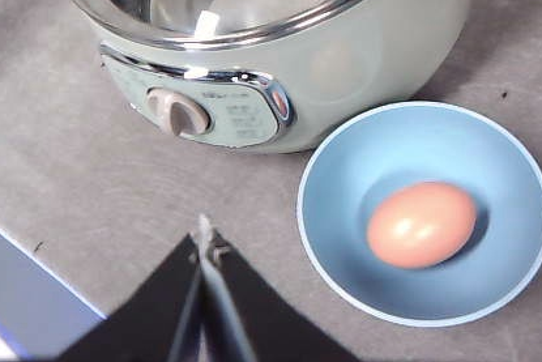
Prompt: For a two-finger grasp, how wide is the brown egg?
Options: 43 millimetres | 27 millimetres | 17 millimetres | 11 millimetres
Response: 43 millimetres

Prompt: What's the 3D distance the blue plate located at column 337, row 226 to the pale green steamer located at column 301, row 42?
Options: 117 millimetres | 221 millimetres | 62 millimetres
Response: 117 millimetres

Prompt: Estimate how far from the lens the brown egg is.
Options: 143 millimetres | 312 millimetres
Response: 312 millimetres

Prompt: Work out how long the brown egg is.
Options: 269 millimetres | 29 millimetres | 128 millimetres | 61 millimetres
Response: 61 millimetres

